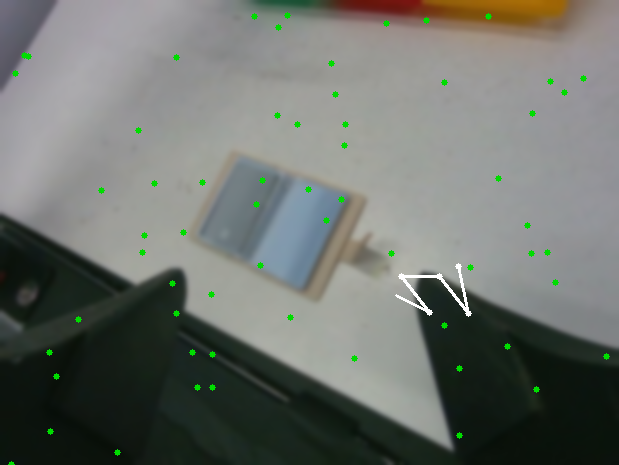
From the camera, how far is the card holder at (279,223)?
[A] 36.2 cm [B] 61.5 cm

A

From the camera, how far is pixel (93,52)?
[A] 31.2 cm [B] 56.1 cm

B

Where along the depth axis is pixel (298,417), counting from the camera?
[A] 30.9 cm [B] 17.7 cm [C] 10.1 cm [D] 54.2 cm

A

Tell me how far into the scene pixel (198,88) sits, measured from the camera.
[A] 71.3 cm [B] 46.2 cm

B

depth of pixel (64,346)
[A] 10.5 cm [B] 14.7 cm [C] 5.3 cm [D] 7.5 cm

D

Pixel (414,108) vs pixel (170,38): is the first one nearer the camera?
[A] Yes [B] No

A

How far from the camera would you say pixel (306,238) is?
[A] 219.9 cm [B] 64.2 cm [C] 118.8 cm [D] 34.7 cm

D

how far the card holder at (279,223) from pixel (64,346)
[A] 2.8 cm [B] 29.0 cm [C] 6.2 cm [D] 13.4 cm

B

